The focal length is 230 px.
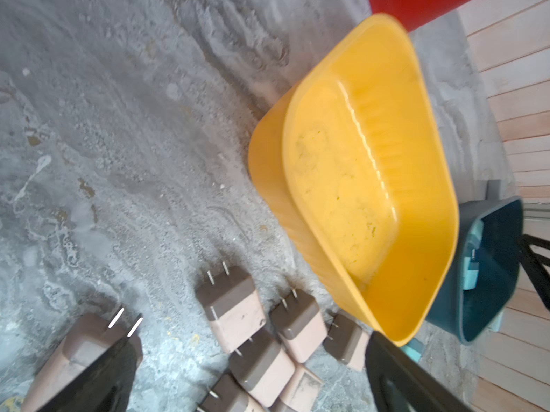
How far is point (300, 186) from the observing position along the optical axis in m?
0.22

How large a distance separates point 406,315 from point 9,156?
1.065ft

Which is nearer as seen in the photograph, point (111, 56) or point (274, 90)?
point (111, 56)

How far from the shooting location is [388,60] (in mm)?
205

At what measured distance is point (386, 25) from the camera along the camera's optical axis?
0.18 meters

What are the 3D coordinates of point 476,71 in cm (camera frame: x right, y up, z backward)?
(33.5, 21.1, -44.0)

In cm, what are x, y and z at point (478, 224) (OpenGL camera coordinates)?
(35.1, -3.1, -45.3)

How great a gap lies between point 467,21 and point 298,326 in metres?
0.49

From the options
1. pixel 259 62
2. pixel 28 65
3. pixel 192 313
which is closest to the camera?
pixel 28 65

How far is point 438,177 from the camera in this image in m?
0.26

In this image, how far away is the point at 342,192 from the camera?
256 millimetres

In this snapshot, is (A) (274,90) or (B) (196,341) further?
(A) (274,90)

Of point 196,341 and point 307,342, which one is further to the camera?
point 307,342

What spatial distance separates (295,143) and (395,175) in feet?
0.43

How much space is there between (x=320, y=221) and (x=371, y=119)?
10.9 cm

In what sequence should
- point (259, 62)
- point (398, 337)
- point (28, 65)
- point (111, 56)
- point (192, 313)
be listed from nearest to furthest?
point (28, 65), point (111, 56), point (192, 313), point (259, 62), point (398, 337)

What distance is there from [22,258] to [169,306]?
88 mm

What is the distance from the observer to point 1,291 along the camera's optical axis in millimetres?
109

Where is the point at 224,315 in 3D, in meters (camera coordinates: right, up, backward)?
(-0.036, -0.071, -0.159)

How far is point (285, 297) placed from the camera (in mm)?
226

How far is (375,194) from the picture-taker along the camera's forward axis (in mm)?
289

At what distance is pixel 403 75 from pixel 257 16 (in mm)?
128

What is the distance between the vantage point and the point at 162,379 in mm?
161
